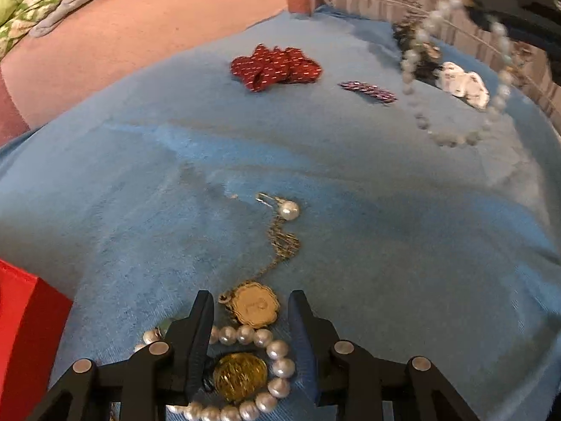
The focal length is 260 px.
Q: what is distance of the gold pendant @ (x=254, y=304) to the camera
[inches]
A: approx. 4.9 inches
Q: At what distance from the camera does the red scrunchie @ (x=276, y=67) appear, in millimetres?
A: approx. 229 millimetres
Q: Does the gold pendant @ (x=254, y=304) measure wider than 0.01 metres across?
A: yes
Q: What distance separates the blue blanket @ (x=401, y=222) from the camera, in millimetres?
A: approx. 145 millimetres
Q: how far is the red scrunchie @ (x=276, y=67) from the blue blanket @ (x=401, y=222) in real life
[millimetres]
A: approx. 194 millimetres
